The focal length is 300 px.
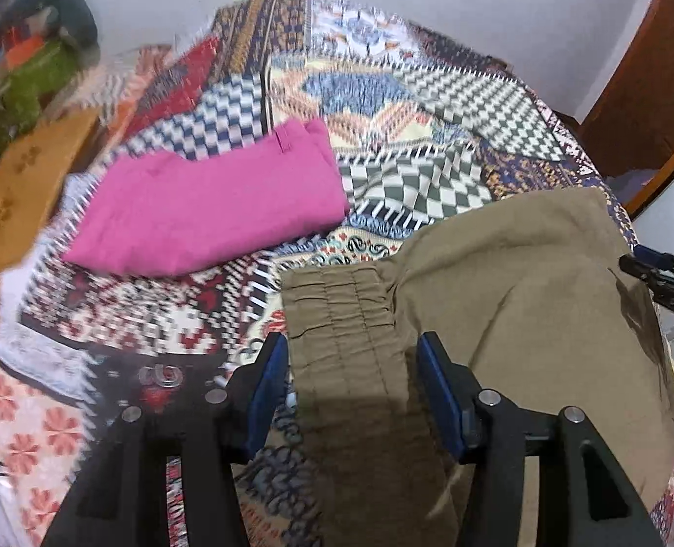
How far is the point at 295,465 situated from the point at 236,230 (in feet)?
0.524

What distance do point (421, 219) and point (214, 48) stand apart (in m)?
0.434

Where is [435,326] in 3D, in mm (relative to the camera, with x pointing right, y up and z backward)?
(51, -28, -150)

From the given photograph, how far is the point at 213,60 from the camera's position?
343 mm

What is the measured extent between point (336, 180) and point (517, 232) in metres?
0.148

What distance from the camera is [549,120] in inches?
14.28

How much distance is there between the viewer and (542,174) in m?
0.316

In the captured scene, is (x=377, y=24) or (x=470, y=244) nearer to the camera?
(x=470, y=244)

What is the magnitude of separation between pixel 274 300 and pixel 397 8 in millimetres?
1464

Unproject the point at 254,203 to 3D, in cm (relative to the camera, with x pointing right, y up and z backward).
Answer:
(-6.4, 5.4, -22.4)

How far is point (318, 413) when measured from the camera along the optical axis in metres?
0.118

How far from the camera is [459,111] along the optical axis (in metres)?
0.305

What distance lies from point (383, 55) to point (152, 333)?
49.8cm

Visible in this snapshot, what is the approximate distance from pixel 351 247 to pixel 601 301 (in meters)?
0.222

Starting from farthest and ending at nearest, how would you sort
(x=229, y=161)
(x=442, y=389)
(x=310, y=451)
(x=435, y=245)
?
(x=229, y=161)
(x=435, y=245)
(x=310, y=451)
(x=442, y=389)

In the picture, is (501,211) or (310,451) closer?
(310,451)

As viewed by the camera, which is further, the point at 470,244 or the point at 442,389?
the point at 470,244

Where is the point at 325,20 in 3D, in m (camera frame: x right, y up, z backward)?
(-0.026, 0.438, -0.386)

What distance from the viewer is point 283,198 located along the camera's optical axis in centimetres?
22.0

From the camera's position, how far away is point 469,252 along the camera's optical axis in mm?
176

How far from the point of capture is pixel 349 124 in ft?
0.930

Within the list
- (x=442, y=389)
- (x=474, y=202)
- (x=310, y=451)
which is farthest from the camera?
(x=474, y=202)

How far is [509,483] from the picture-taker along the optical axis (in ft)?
0.142
